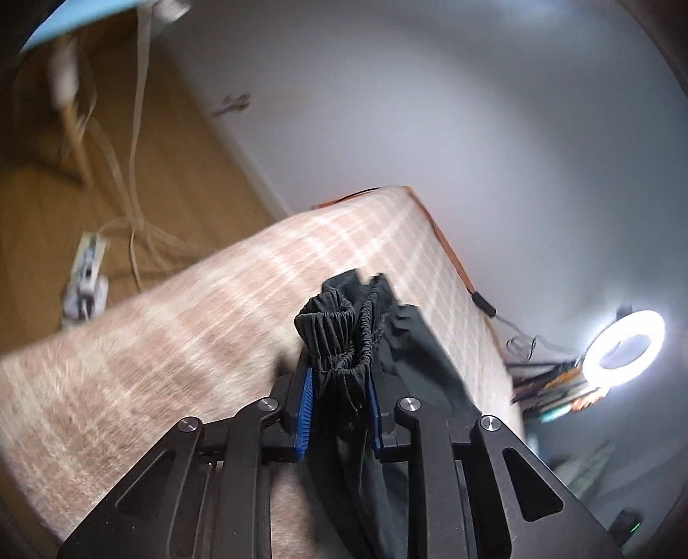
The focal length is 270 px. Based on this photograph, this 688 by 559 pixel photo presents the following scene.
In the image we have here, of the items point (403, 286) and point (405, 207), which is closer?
point (403, 286)

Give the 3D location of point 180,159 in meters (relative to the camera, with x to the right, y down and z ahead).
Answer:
(-0.410, -0.328, 0.531)

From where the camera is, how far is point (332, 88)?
496 mm

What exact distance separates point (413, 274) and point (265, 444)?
0.29 m

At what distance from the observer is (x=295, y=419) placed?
0.228 feet

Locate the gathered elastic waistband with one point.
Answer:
(336,336)

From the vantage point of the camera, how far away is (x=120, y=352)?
81 mm

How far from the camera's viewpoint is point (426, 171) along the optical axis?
1.678 feet

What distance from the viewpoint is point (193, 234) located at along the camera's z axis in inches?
20.01

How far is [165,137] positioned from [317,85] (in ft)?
1.39

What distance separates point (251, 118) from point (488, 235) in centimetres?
70.0

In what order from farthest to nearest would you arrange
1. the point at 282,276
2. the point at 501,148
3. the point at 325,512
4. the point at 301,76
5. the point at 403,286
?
the point at 301,76 → the point at 501,148 → the point at 403,286 → the point at 282,276 → the point at 325,512

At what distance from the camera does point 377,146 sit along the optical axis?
0.53m

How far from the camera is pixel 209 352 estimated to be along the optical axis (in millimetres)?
110

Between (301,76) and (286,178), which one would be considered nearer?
(301,76)

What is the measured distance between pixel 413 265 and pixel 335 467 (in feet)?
0.92

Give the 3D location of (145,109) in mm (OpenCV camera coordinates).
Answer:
(-555, -509, 469)

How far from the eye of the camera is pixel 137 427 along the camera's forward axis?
0.228 feet
